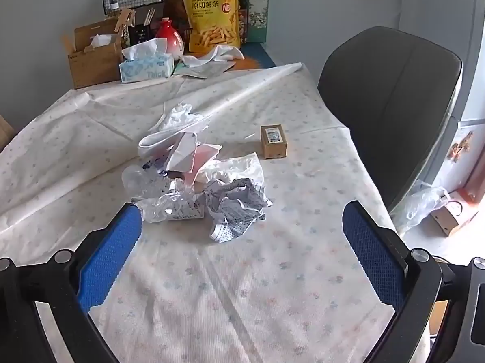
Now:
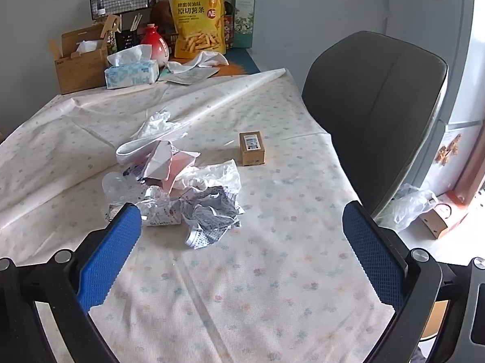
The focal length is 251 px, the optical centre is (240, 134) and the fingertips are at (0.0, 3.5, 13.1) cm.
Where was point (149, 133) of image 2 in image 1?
[171, 125]
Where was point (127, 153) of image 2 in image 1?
[150, 145]
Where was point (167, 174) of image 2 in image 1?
[191, 167]
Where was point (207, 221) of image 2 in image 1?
[232, 214]
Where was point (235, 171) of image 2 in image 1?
[257, 164]
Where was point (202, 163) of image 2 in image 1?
[224, 156]
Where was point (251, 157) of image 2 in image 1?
[273, 150]
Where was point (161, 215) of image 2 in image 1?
[185, 208]
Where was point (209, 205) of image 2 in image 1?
[236, 197]
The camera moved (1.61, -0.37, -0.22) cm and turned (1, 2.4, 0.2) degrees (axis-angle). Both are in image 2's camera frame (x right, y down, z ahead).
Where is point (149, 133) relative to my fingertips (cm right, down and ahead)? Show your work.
Match in image 1: (171, 125)
Lens distortion: too large to triangulate
Depth ≈ 29.3 cm
Right of the camera ≈ -11.1 cm
Down from the camera ≈ -0.2 cm
Offset = (right, down, depth) − fingertips = (-11.1, -0.2, 29.3) − (0.0, 3.5, 13.1) = (-11.1, -3.7, 16.2) cm
Would the fingertips close on that exact spot? no
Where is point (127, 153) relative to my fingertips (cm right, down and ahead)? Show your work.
Match in image 1: (150, 145)
Lens distortion: too large to triangulate
Depth ≈ 25.1 cm
Right of the camera ≈ -12.2 cm
Down from the camera ≈ 2.1 cm
Offset = (right, down, depth) − fingertips = (-12.2, 2.1, 25.1) − (0.0, 3.5, 13.1) = (-12.2, -1.4, 12.0) cm
Would the fingertips close on that exact spot? no
